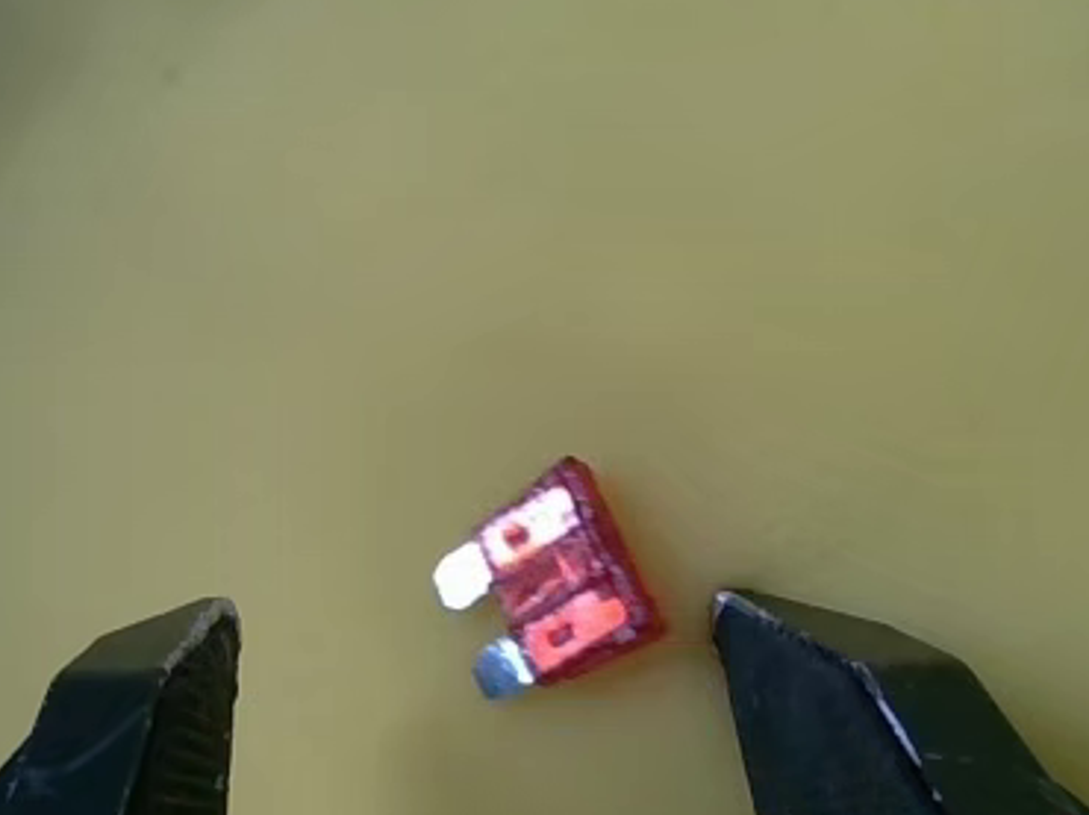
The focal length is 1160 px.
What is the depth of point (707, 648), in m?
0.102
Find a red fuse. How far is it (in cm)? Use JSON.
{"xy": [548, 554], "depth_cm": 10.5}
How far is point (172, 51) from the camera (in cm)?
16.1
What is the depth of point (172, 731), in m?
0.081
